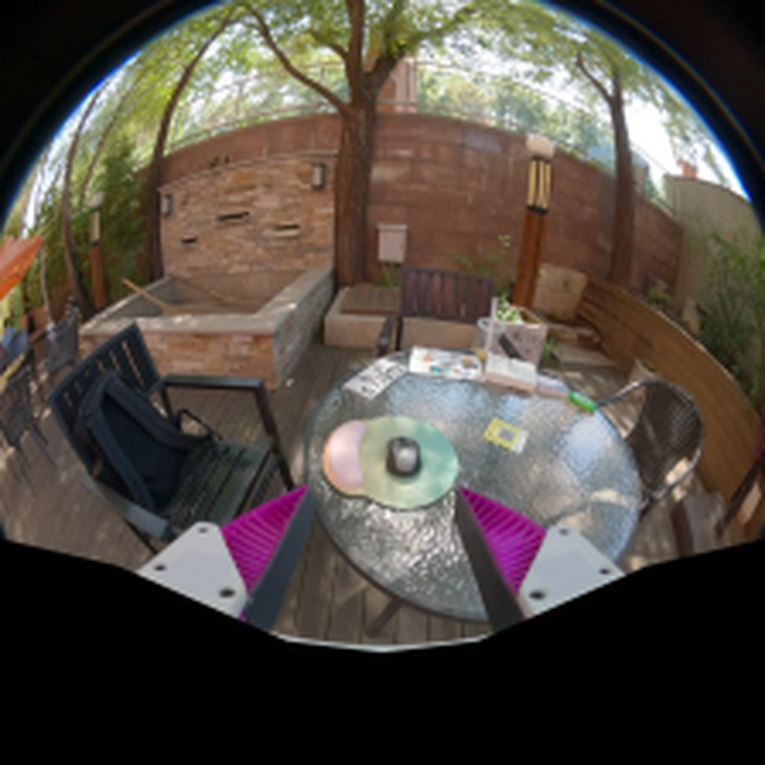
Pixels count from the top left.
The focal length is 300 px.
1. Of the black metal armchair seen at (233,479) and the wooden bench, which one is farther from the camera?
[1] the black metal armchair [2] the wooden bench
2
